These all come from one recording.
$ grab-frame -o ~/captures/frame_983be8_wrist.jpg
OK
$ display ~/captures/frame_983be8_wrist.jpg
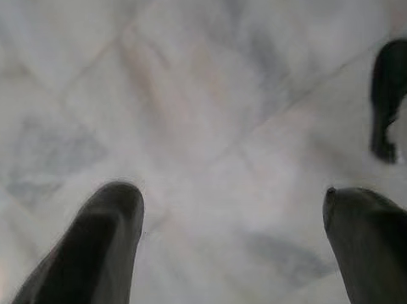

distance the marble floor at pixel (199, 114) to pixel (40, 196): 0.410 meters
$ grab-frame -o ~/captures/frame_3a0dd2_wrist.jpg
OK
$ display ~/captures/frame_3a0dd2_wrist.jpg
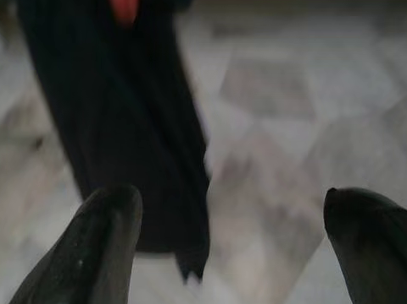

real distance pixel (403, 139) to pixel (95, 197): 1.030 meters
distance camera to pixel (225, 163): 0.926 meters
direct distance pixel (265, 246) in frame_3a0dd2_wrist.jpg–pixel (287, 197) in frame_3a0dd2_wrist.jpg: 0.143 meters
